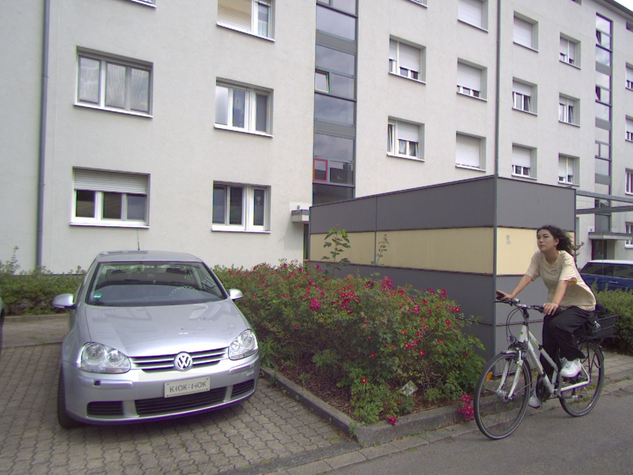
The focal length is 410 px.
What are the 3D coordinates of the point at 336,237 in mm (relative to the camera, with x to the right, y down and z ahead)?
(309, -1, 6457)

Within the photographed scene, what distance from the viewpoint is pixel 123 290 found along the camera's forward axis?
543 centimetres

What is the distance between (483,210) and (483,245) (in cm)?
39

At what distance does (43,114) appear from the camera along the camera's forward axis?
9599 millimetres

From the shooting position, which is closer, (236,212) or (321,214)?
(321,214)

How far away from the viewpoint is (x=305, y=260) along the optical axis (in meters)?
7.04

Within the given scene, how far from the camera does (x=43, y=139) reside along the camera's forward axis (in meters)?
9.56

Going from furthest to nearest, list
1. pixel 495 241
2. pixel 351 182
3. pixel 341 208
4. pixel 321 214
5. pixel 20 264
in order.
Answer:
1. pixel 351 182
2. pixel 20 264
3. pixel 321 214
4. pixel 341 208
5. pixel 495 241

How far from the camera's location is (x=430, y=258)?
5568 mm

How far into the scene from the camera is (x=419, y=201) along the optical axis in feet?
19.0

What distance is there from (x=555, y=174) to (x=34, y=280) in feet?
71.0

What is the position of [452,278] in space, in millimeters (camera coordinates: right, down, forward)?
(1721, 504, 5248)

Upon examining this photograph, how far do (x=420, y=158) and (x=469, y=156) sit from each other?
2984 millimetres

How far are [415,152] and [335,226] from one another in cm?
912

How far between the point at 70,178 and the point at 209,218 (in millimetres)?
3453

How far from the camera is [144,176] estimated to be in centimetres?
1090

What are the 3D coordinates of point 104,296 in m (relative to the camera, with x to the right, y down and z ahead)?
(-2.72, 0.72, 5.31)

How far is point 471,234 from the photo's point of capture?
4.99m

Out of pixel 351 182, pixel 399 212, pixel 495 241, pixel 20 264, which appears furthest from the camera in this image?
pixel 351 182

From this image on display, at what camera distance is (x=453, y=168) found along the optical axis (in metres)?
16.2

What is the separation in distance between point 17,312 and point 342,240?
6.53 meters

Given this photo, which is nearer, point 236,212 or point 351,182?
point 236,212

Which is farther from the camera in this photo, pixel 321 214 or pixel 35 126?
pixel 35 126
